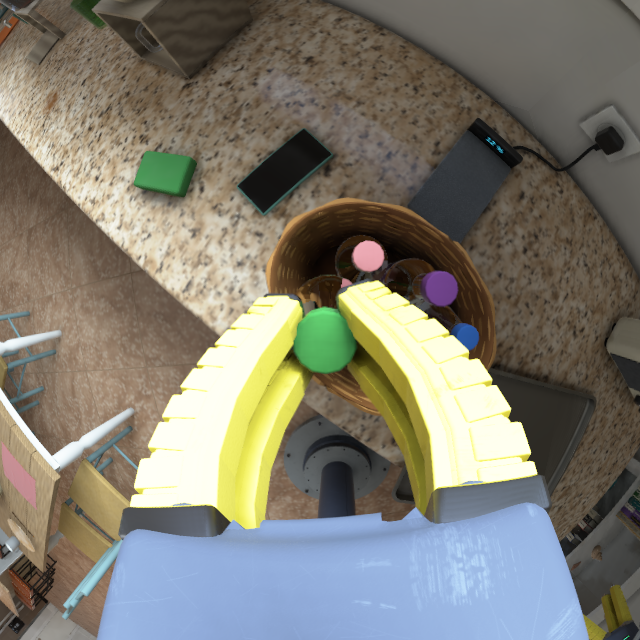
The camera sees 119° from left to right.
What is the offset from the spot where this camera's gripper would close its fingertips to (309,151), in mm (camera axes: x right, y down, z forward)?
(-18, -261, 274)

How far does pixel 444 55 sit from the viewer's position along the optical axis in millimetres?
377

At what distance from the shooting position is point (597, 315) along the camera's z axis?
1.423 ft

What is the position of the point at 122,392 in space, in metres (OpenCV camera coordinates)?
(-1.139, 0.418, 1.499)

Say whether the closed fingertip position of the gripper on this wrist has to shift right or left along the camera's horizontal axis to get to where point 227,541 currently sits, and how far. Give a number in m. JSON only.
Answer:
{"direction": "left", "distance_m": 0.020}

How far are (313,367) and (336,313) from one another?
2.5 cm

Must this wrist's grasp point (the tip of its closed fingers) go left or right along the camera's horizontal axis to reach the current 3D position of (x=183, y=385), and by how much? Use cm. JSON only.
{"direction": "left", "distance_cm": 4.7}

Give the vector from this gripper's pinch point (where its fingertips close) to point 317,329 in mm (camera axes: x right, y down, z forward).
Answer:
(-3, -2, -16)

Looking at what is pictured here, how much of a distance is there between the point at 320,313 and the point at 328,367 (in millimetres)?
24

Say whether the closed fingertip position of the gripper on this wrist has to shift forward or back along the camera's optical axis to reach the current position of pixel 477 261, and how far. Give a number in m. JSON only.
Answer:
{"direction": "forward", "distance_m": 0.291}

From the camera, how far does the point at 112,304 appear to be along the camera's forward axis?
4.695 feet

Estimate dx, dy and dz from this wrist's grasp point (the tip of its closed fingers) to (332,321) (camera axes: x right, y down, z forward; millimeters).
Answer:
(3, -5, -17)

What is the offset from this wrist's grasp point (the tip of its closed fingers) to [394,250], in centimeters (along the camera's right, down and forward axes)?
(10.0, -10.2, 26.4)

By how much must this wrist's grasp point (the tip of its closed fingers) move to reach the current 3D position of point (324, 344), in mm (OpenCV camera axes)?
(-1, 5, -16)

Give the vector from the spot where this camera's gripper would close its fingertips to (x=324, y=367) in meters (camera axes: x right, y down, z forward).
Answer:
(0.000, 0.015, -0.014)

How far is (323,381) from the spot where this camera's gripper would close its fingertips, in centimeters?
16.1

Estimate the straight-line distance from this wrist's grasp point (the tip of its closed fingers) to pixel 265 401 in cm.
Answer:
4.4

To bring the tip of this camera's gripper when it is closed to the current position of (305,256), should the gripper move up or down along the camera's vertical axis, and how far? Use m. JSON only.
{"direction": "up", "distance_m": 0.085}

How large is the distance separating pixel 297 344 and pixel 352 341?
23 millimetres

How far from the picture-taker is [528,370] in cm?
45.6
